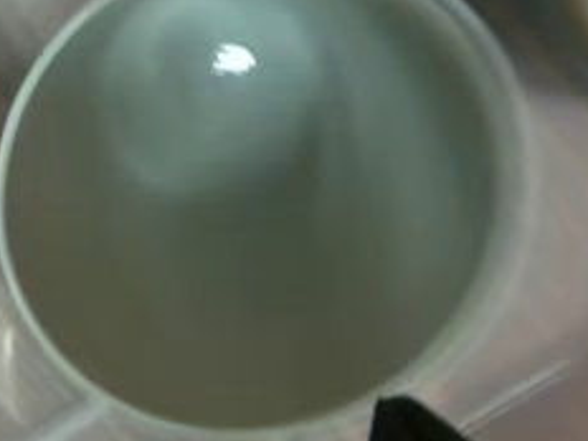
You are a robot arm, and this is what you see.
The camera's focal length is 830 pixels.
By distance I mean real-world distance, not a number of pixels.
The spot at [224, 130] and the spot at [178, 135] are 1 cm apart.
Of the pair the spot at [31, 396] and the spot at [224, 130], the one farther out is the spot at [31, 396].
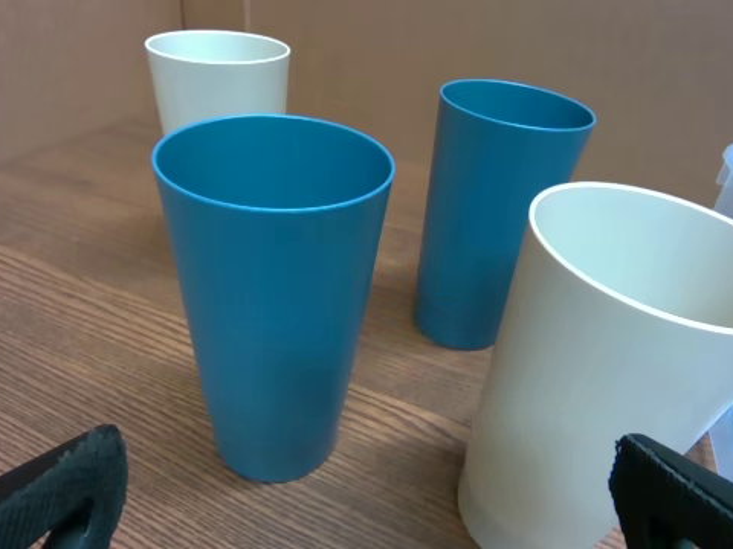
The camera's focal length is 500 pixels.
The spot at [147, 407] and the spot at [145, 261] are 15 cm apart.
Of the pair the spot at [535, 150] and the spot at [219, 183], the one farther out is the spot at [535, 150].
